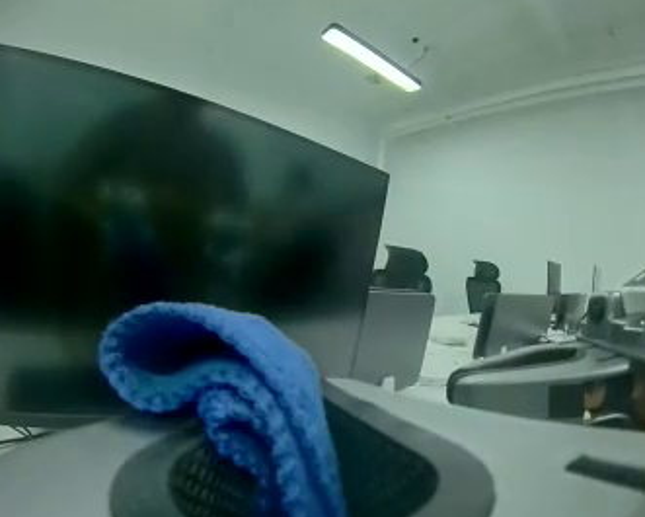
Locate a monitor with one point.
(104,254)
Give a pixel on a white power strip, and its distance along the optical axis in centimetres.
No white power strip in view, so I can't say.
